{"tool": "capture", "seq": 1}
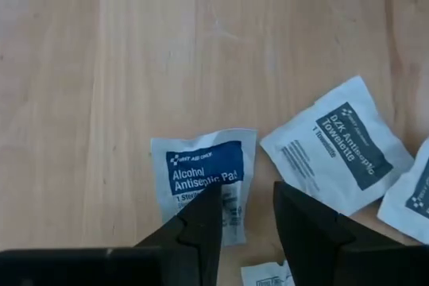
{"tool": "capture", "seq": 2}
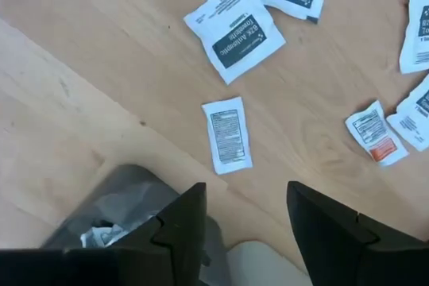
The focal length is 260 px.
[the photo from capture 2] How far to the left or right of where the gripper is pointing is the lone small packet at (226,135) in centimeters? About 0.6 centimeters to the left.
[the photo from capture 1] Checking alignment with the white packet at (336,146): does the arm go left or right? Confirmed: right.
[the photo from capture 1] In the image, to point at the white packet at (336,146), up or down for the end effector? Go up.
